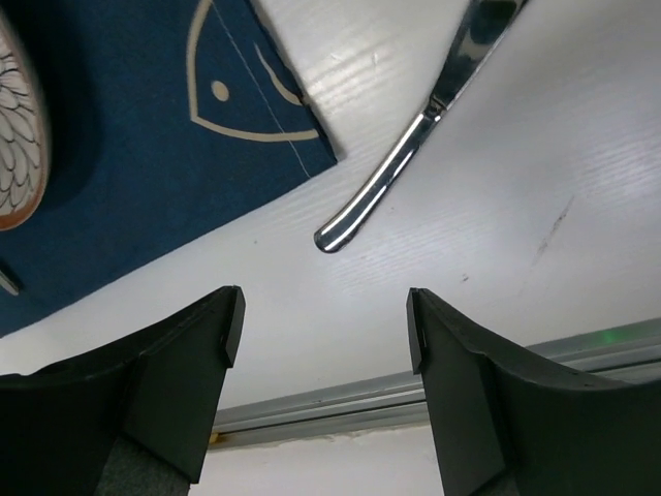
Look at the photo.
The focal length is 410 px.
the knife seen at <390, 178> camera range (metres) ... 0.23
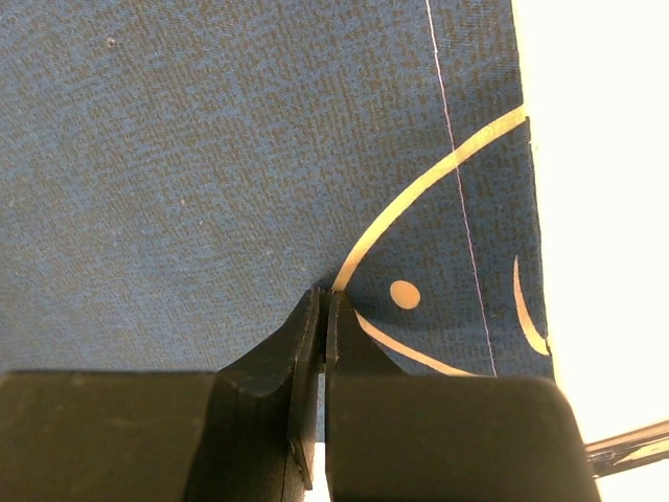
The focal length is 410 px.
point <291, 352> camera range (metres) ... 0.09
